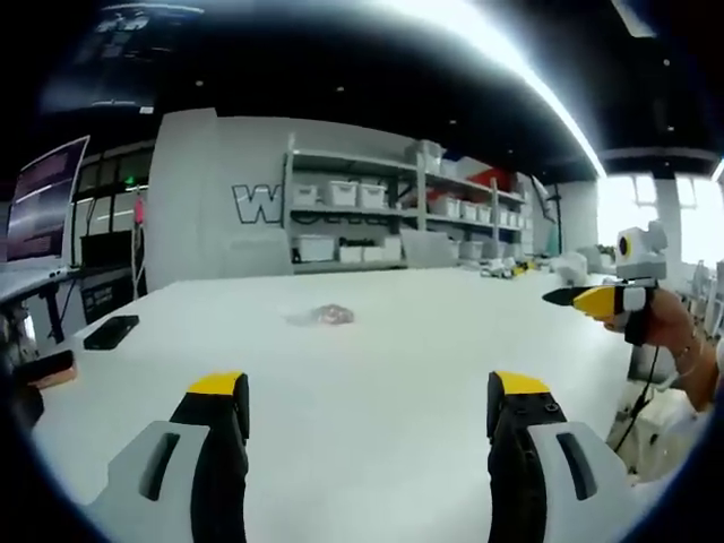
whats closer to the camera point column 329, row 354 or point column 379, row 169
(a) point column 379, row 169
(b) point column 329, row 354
b
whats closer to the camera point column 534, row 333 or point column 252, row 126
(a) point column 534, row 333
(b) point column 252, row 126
a
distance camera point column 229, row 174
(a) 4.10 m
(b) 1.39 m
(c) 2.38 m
c
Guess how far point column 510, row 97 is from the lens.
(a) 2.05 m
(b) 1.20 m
a
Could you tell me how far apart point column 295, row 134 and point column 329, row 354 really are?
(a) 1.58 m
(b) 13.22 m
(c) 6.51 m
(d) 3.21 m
d
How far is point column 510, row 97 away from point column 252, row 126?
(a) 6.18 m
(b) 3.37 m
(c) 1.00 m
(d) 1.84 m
b
